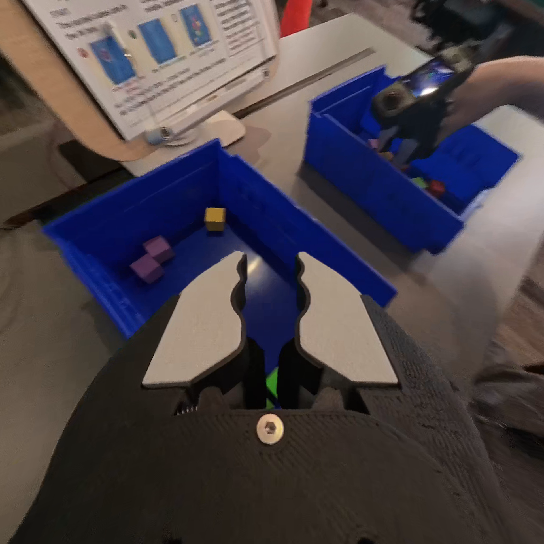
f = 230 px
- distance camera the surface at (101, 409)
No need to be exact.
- The depth is 6 centimeters.
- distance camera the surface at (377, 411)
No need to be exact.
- The depth is 6 centimeters.
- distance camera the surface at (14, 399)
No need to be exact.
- The depth is 24 centimeters.
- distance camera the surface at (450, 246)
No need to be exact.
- The depth is 40 centimeters.
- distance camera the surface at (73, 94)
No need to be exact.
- The depth is 22 centimeters.
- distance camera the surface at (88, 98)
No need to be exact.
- The depth is 22 centimeters.
